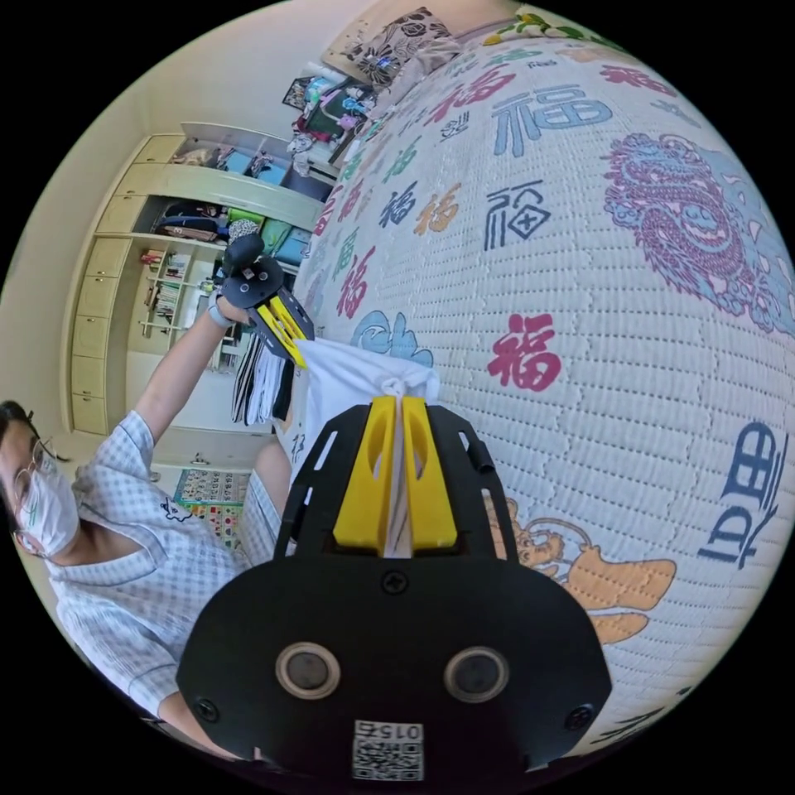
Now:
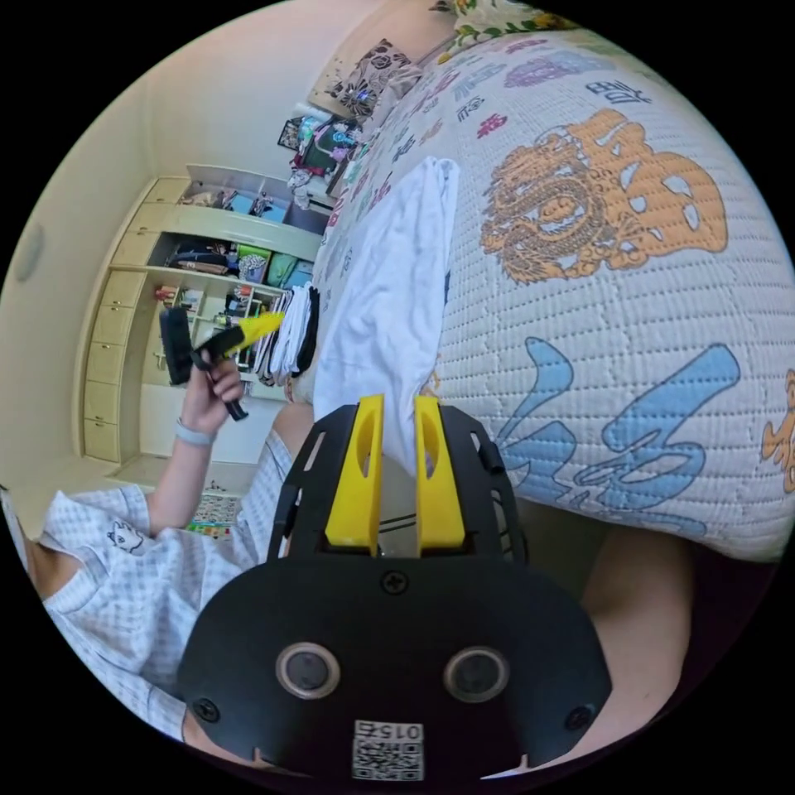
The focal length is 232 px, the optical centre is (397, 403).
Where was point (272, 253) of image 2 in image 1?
[266, 219]
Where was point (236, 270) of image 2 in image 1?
[225, 236]
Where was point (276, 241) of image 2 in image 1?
[270, 206]
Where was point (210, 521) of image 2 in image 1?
[197, 499]
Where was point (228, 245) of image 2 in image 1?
[219, 208]
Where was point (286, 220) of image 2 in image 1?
[284, 182]
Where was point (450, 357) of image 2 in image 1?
hidden
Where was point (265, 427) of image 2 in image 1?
hidden
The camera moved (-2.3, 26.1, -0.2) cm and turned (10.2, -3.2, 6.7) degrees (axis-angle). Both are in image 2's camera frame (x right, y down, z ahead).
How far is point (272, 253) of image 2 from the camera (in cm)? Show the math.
Same point in image 1: (266, 219)
Lens distortion: too large to triangulate
Depth by eye ≈ 181.7 cm
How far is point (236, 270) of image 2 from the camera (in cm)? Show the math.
Same point in image 1: (225, 236)
Lens distortion: too large to triangulate
Depth by eye ≈ 172.1 cm
